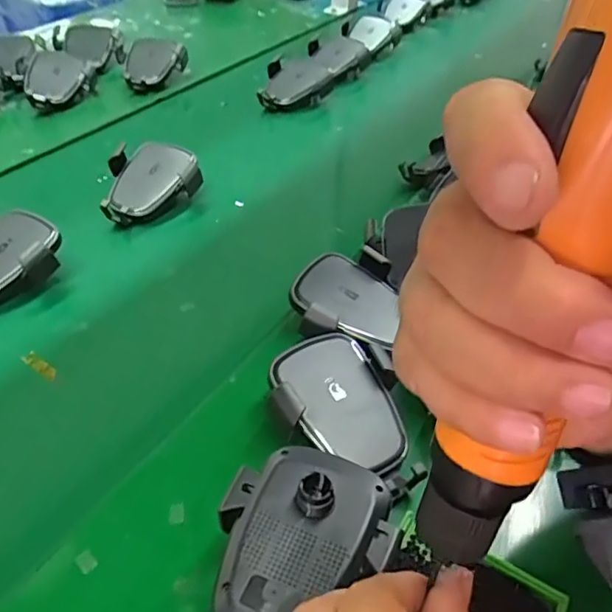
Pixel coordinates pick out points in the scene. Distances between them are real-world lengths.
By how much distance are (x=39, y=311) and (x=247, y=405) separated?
0.214 m

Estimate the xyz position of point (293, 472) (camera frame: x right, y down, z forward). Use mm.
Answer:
(-6, 88, 302)

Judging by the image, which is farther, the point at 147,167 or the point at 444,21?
the point at 444,21

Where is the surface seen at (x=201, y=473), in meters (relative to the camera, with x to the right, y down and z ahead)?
(-0.067, 0.108, 0.369)

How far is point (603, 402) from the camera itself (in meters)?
0.139

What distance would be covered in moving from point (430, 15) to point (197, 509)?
3.128 feet

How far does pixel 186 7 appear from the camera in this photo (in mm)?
1006

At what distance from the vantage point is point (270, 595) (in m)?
0.253

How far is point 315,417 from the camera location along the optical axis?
1.201 ft

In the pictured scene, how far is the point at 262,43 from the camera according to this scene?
1.025 metres

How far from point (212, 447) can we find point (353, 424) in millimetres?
97

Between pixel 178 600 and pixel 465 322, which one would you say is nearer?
pixel 465 322

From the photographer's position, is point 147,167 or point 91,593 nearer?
point 91,593

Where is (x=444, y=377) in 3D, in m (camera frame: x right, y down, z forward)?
(0.038, 0.020, 0.157)

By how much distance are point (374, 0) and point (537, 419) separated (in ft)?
3.415

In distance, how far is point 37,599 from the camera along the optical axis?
0.311 metres

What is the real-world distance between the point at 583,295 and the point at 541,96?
0.047 meters

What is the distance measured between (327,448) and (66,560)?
162 millimetres

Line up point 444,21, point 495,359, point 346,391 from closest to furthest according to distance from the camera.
1. point 495,359
2. point 346,391
3. point 444,21

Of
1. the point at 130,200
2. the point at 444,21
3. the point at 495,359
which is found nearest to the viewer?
the point at 495,359

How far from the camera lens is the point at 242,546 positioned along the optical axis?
0.885 feet

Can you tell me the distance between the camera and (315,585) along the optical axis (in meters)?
0.256

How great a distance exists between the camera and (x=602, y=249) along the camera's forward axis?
13.6 centimetres
